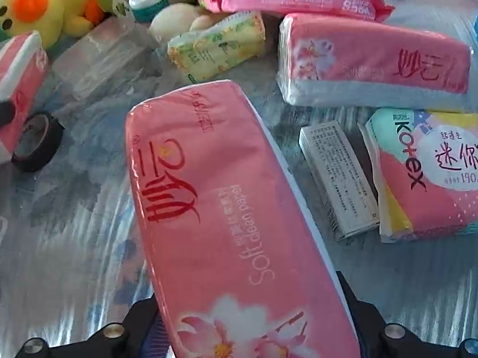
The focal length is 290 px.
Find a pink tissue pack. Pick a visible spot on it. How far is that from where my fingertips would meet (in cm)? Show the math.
Where the fingertips would meet: at (253, 280), depth ≈ 12.9 cm
Pink tissue pack: at (255, 314), depth ≈ 7.7 cm
Ahead = object depth − fingertip depth = 7.7 − 12.9 = -5.2 cm
Right of the fingertips ≈ 0.0 cm
Down from the fingertips ≈ -0.5 cm
Straight-line distance = √(ahead² + right² + down²) = √((-5.2)² + 0.0² + (-0.5)²) = 5.2 cm
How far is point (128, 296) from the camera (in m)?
0.159
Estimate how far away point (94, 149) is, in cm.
20.1
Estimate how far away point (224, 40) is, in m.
0.179
